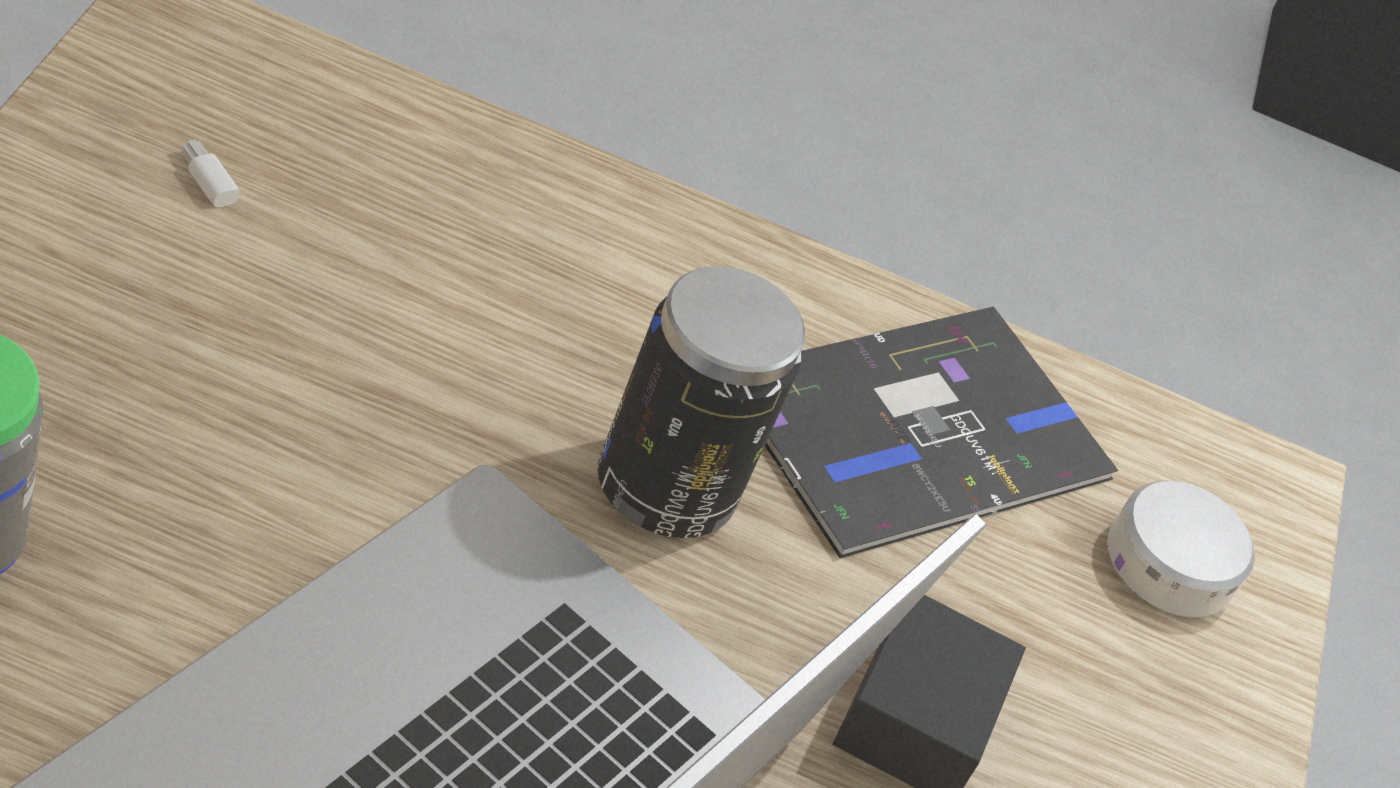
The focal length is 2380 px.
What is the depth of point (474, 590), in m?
1.28
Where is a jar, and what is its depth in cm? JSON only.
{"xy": [701, 401], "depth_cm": 127.8}
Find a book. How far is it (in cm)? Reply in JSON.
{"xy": [927, 432], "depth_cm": 147.0}
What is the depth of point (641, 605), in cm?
131.1
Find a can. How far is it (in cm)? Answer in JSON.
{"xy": [1180, 548], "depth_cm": 142.5}
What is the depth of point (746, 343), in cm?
127.6
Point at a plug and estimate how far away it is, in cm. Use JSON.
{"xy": [210, 174], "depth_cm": 144.0}
